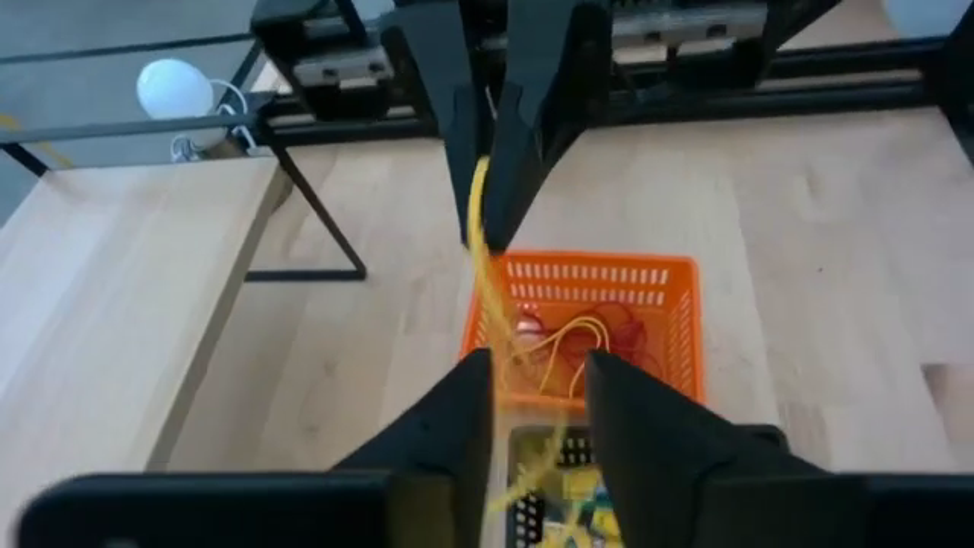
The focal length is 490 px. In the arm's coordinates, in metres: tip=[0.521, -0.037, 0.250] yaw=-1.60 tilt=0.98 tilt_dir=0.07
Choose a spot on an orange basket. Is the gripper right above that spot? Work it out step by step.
Orange basket: at (559, 282)
Where the gripper would land: (566, 533)
Error right in the image ≈ 0.010 m
Error up in the image ≈ 0.171 m
Image right, in the arm's axes = (cos(yaw), sin(yaw)) = (cos(-1.60), sin(-1.60)) = (-0.029, -1.000)
Image up, in the arm's axes = (-sin(yaw), cos(yaw)) = (1.000, -0.029)
Move = error right × image right + error up × image up = 0.010 × (-0.029, -1.000) + 0.171 × (1.000, -0.029) = (0.171, -0.015) m
Target = tip + move = (0.521, -0.037) + (0.171, -0.015) = (0.692, -0.052) m
Length of the move = √(0.171² + (-0.015)²) = 0.172 m
Lined up (within 0.02 m)? 0.172 ≥ 0.02, so no
